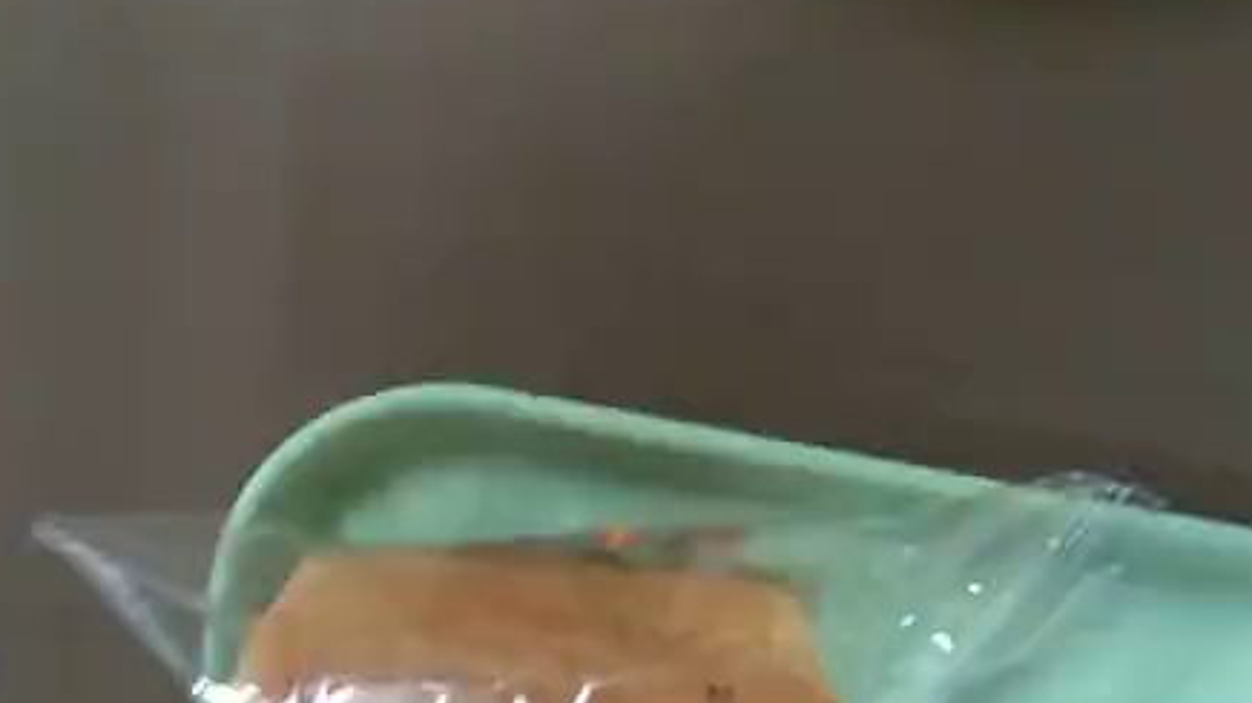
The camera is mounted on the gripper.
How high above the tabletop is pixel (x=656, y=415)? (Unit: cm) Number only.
0
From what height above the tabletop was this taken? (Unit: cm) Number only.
16
